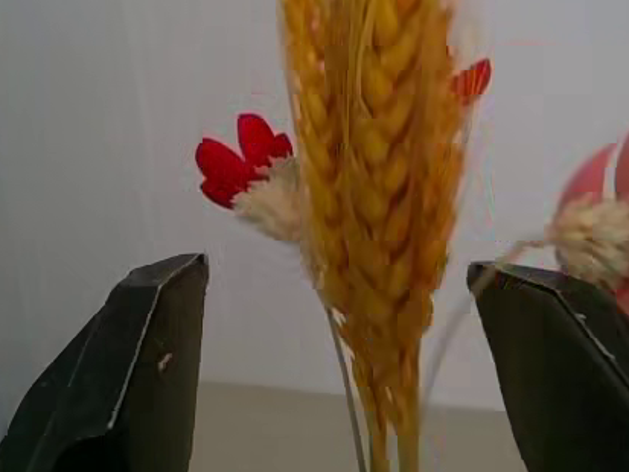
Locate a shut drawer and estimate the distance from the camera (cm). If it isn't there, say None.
None
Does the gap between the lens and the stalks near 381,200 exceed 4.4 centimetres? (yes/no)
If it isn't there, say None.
Yes.
